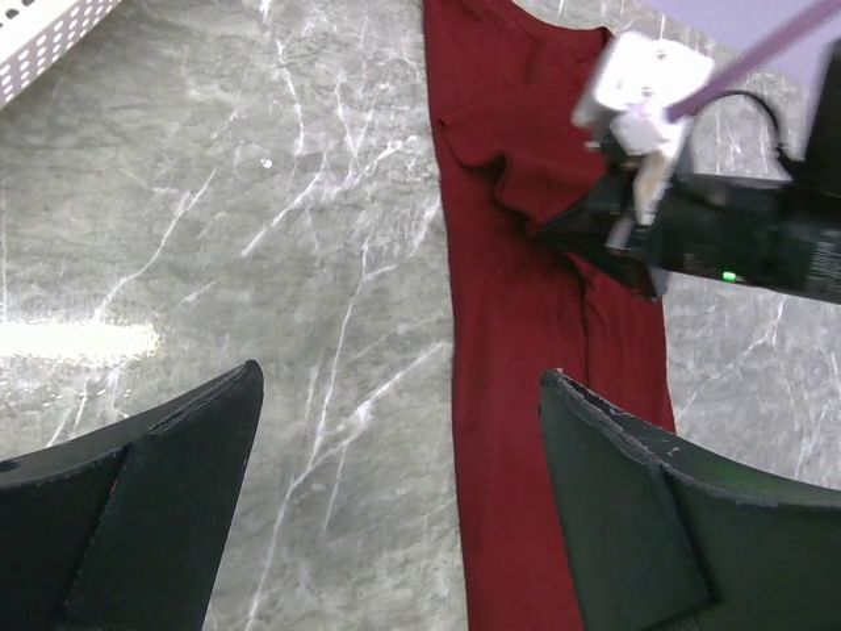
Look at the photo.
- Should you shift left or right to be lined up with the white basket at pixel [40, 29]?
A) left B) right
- A)
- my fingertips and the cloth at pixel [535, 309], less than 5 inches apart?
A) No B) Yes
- A)
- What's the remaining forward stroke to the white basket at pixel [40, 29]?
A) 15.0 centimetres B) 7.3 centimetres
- A)
